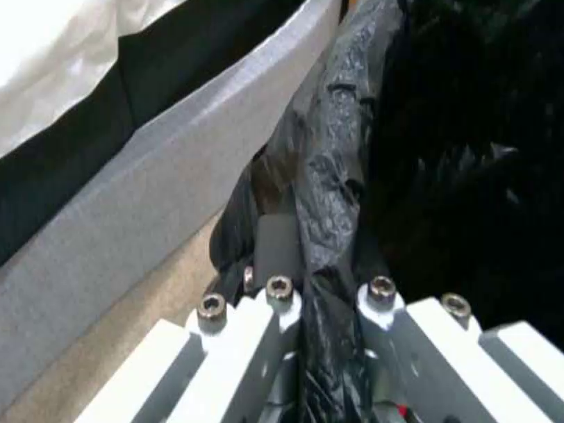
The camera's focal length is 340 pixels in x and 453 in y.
Euclidean the surface at (x=478, y=160)–the surface at (x=452, y=101): 37 mm
Euclidean the surface at (x=43, y=387)–the surface at (x=242, y=144): 419 mm
Euclidean the surface at (x=339, y=179)–the surface at (x=119, y=247): 471 mm
